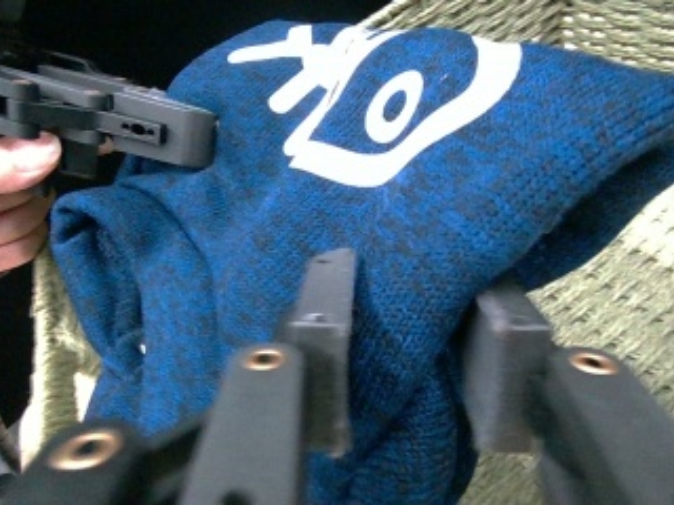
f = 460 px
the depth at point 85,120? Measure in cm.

About 18.0 cm.

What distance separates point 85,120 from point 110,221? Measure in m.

About 0.040 m.

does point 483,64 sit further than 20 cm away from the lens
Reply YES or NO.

NO.

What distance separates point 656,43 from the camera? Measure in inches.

About 11.3 in.

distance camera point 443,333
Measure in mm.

About 85 mm.

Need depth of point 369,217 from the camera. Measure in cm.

About 10.2 cm.

